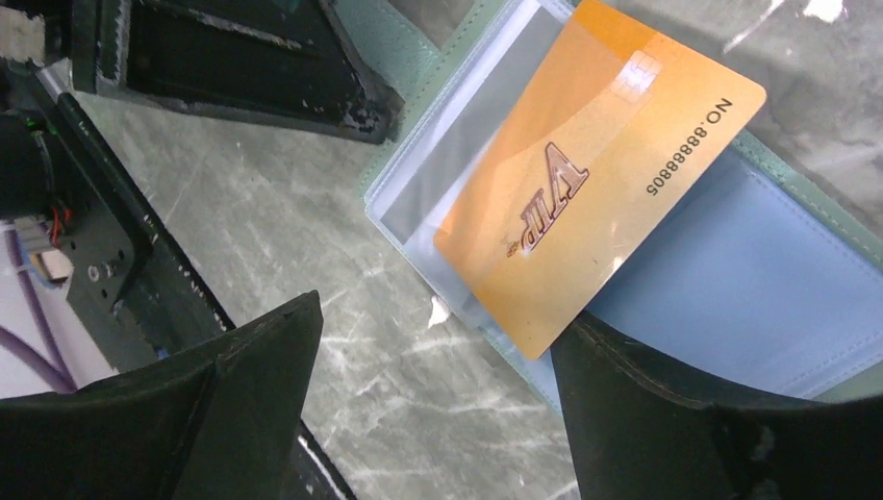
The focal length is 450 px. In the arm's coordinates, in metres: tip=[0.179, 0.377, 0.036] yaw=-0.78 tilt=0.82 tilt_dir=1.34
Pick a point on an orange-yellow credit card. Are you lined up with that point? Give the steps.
Orange-yellow credit card: pixel (633, 109)
Going straight down, the gripper lands at: (444, 298)
Error right in the image ≈ 0.058 m
Error up in the image ≈ 0.059 m
Image right, in the arm's axes = (cos(yaw), sin(yaw)) = (cos(-0.78), sin(-0.78)) = (0.711, -0.703)
Image up, in the arm's axes = (-sin(yaw), cos(yaw)) = (0.703, 0.711)
Move = error right × image right + error up × image up = 0.058 × (0.711, -0.703) + 0.059 × (0.703, 0.711) = (0.083, 0.001) m
Goal = tip + move = (0.179, 0.377) + (0.083, 0.001) = (0.262, 0.378) m
Length of the move = √(0.083² + 0.001²) = 0.083 m
Lined up (within 0.02 m)? 0.083 ≥ 0.02, so no
